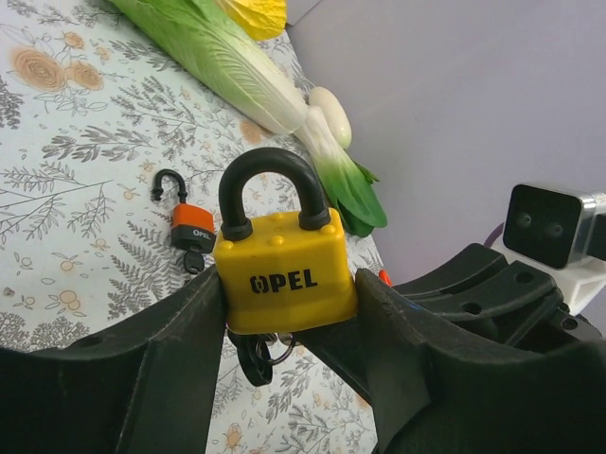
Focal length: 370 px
* **lens-to-point at (158, 368) distance:** 2.9 inches
* **depth to the point at (169, 145):** 15.9 inches
* **the point at (525, 161) depth value:** 23.4 inches
